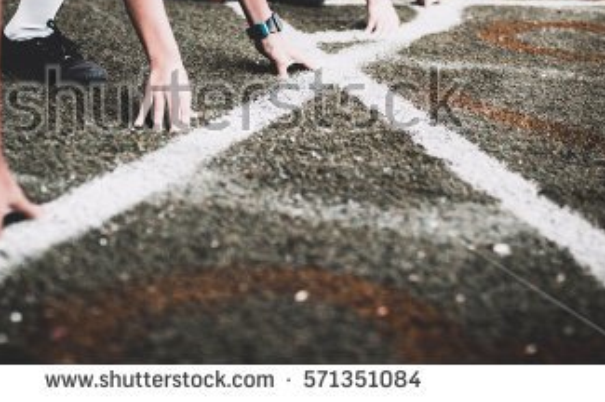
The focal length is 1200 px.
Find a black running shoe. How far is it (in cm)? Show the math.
Pixel: (49, 58)
Edge pixels: (2, 51), (105, 71)
Span in pixels = sqrt((105 - 2)^2 + (71 - 51)^2) = 105 px
Real span: about 23.2 cm
Depth = focal length * real span / span in pixels = 1200 * 23.2 / 105 = 265.1 cm
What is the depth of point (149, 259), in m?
1.867
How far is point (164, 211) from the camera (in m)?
1.998
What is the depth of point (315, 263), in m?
1.873
